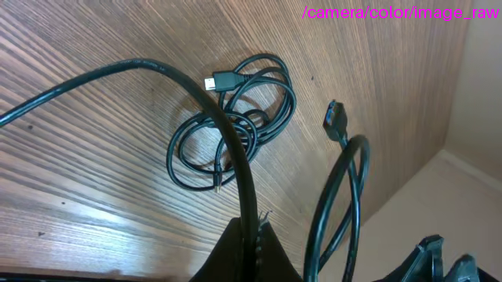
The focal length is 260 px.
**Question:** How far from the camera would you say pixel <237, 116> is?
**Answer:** 28.2cm, roughly.

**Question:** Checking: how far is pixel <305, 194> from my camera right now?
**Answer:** I'd estimate 52.7cm.

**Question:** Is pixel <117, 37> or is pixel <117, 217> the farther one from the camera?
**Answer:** Pixel <117, 217> is deeper.

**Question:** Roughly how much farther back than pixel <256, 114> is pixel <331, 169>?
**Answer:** By about 19.4cm.

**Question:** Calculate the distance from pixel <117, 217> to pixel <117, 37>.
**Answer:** Just about 20.9cm.

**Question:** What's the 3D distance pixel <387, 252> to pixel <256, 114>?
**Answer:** It's about 74.5cm.

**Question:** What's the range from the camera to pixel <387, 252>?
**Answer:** Somewhere near 80.1cm.

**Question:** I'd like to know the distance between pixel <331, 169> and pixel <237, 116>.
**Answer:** roughly 31.1cm

